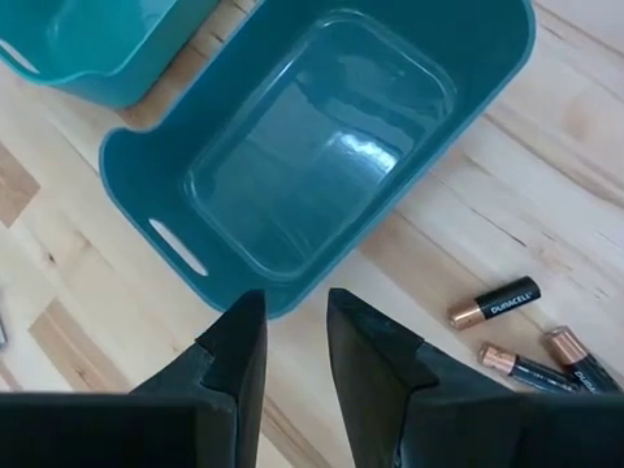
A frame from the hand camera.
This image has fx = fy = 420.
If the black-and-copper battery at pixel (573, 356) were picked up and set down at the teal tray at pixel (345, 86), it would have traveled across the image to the left.
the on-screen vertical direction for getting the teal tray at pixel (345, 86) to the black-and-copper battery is down
